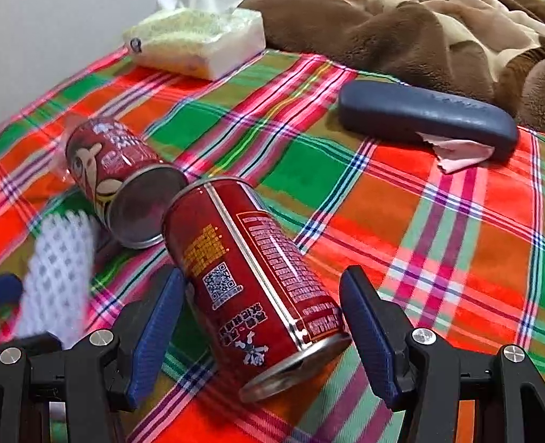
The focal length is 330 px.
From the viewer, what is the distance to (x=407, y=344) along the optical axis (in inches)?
2.99

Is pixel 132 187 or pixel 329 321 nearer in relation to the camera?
pixel 329 321

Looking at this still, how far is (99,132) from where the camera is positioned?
0.17 metres

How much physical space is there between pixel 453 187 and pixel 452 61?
0.26 meters

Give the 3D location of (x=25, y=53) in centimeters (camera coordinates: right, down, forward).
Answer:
(-79.3, -52.0, 72.6)

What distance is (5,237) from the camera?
0.591ft

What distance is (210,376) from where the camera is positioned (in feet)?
0.43

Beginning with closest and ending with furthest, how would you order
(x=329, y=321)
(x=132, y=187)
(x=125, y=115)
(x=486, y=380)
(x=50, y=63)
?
(x=486, y=380)
(x=329, y=321)
(x=132, y=187)
(x=125, y=115)
(x=50, y=63)

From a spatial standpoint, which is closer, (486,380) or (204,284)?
(486,380)

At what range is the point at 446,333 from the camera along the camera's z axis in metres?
0.14

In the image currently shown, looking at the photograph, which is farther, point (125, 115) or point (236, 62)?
point (236, 62)

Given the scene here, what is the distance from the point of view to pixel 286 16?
382 millimetres

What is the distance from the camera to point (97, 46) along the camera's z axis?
930 millimetres

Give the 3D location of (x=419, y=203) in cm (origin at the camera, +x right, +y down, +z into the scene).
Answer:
(8.9, -0.9, 18.5)

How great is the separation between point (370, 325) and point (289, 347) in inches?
1.01

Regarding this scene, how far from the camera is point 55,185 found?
210 millimetres

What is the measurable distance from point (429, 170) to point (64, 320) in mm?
231

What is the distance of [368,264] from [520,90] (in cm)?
35.1

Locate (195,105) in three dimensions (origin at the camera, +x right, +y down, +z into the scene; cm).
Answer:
(-6.5, -9.8, 26.1)

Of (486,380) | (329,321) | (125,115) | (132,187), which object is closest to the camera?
(486,380)

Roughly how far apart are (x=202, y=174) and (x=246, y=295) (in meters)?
0.12

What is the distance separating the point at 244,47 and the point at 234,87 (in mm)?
57

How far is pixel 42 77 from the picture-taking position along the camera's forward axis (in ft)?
2.70
